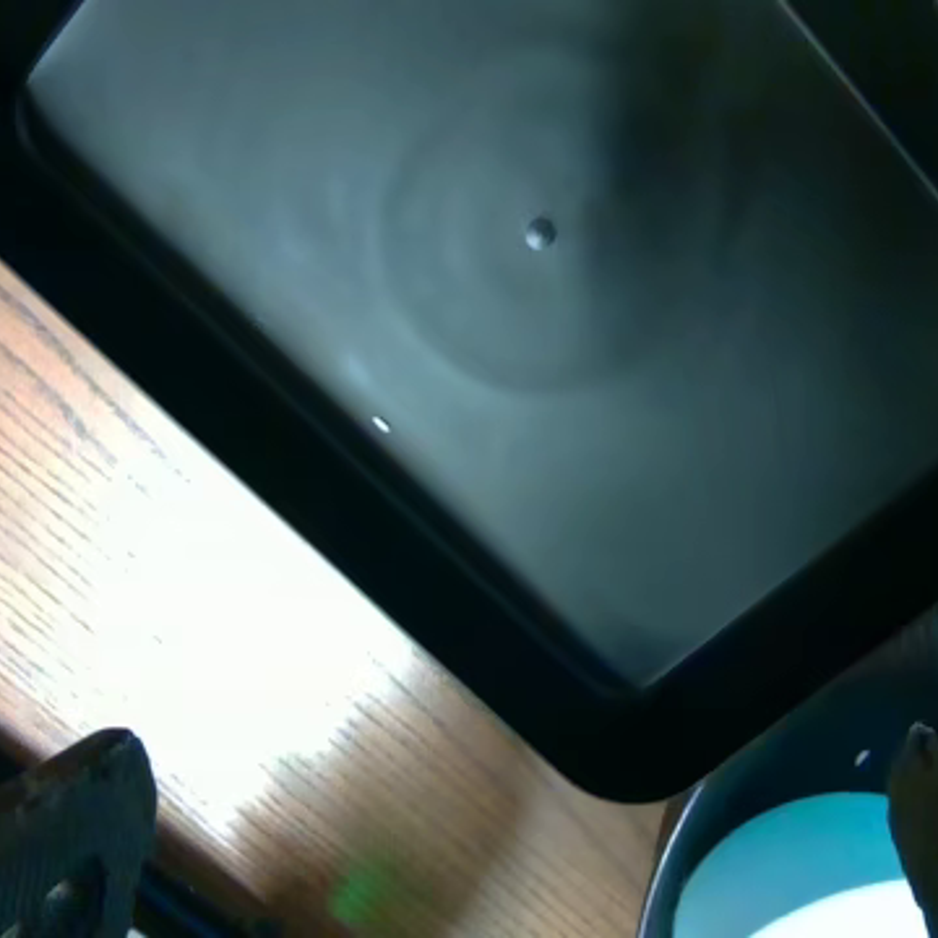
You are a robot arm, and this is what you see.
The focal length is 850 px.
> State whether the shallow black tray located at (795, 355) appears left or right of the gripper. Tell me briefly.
From what I can see, right.
